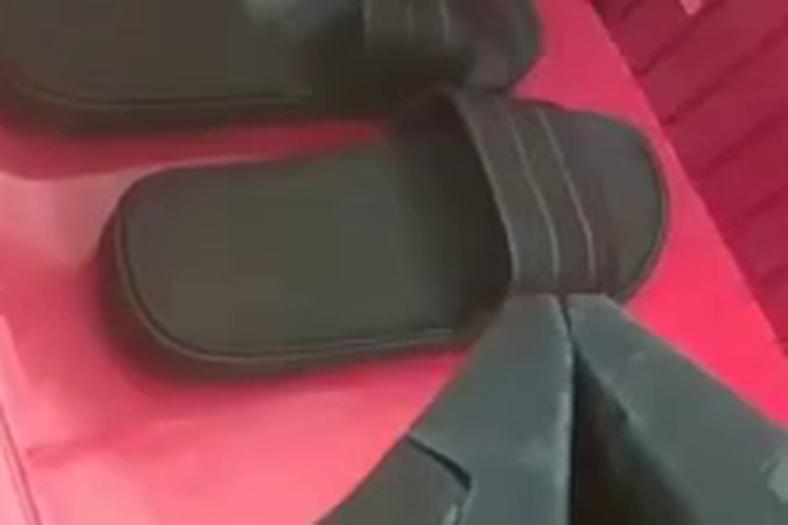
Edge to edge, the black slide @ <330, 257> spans 8.9 cm.
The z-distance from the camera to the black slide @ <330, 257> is 45.7 cm.
